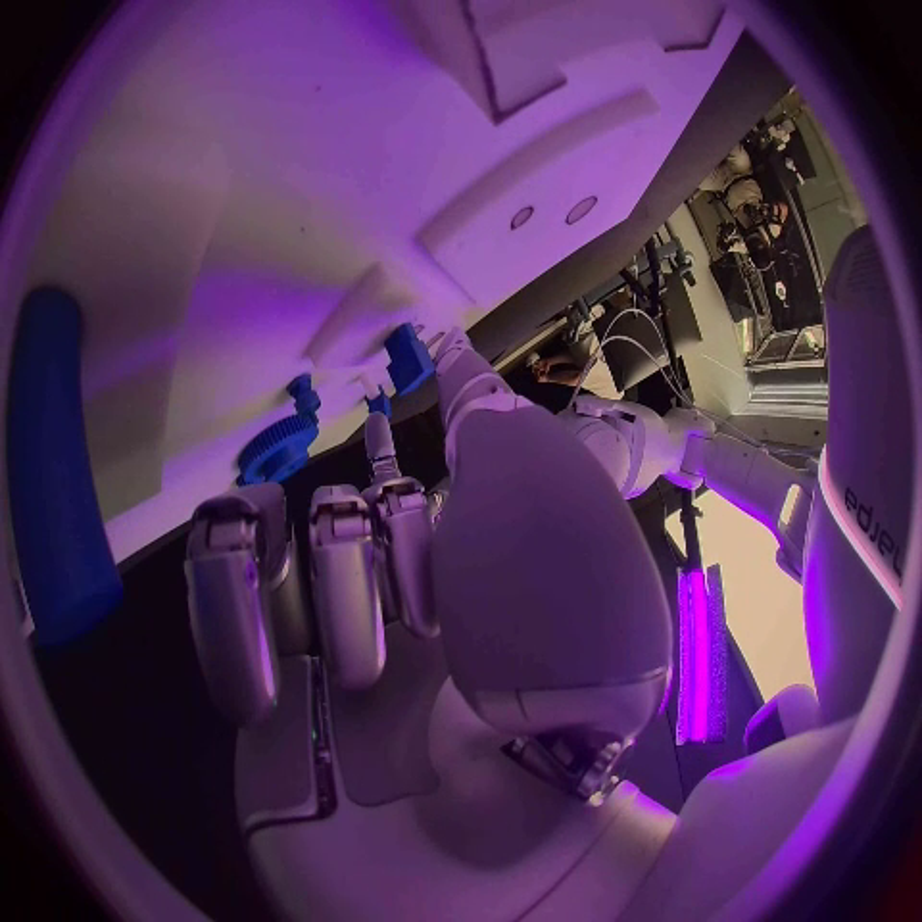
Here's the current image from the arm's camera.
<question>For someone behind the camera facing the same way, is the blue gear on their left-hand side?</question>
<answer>yes</answer>
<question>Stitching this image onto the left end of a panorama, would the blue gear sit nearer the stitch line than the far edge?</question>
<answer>no</answer>
